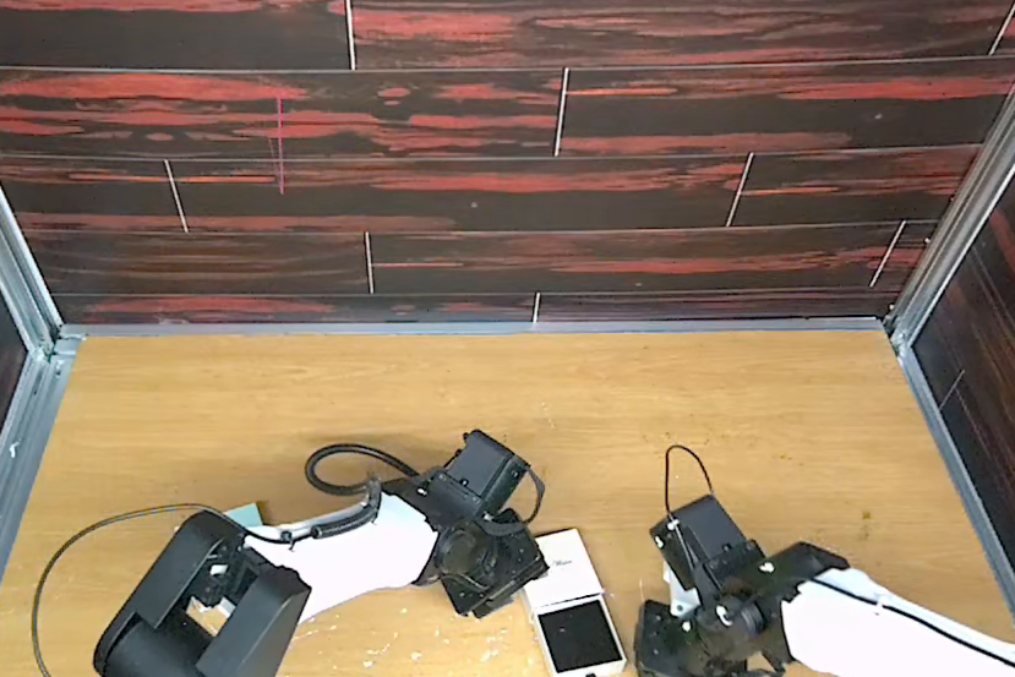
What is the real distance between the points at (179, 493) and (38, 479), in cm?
17.4
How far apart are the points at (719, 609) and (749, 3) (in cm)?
60.5
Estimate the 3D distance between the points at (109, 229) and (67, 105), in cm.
17.4
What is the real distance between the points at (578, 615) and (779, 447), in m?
0.361
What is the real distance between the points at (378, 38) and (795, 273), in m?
0.630
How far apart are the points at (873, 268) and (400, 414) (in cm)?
65.3
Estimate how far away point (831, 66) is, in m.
0.948
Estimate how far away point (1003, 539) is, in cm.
106.8
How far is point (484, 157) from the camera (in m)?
1.024
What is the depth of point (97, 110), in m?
0.991
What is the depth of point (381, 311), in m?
1.245
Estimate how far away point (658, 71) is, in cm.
95.0
